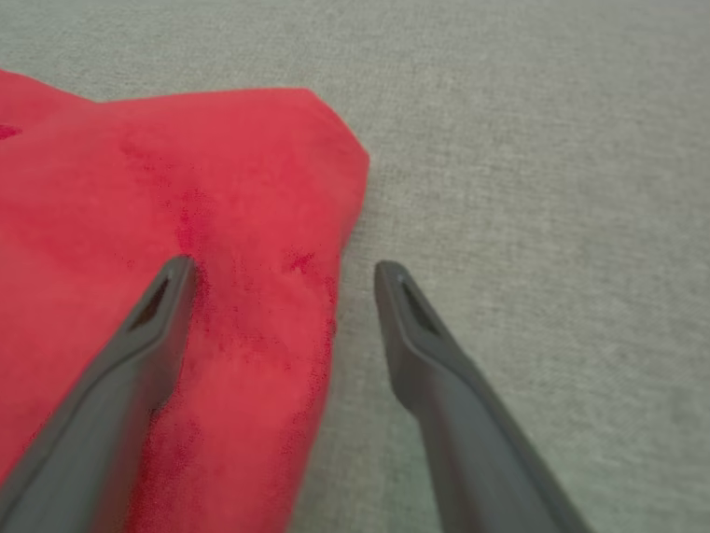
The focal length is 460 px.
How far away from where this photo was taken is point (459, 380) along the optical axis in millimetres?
79

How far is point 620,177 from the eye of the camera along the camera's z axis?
5.91 inches

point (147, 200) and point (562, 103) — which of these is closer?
point (147, 200)

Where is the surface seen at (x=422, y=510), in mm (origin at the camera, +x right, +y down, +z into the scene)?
(13, 49, 96)

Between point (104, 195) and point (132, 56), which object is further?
point (132, 56)

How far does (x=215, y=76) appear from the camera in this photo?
183 mm

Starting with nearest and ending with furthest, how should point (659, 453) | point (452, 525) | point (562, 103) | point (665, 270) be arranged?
point (452, 525) < point (659, 453) < point (665, 270) < point (562, 103)

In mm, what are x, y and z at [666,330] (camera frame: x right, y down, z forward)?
(75, 15, 121)

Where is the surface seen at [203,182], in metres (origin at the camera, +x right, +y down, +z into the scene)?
(-0.040, -0.022, 0.114)

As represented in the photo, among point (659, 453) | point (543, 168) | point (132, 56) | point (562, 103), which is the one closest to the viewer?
point (659, 453)

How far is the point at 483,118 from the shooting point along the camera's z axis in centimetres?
16.7

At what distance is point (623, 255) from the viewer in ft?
0.437

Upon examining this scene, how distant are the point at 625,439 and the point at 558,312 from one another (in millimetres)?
31

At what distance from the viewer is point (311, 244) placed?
0.107 m

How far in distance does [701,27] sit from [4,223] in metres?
0.292

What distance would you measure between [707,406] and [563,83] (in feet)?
0.404

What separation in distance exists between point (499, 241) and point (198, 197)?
3.29 inches

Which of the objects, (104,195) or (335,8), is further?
(335,8)

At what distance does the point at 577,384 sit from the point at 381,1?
0.206m

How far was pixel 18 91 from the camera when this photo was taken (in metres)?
0.150

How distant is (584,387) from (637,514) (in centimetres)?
2.6

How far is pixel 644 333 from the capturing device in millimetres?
120

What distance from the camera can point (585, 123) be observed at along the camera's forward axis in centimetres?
16.6
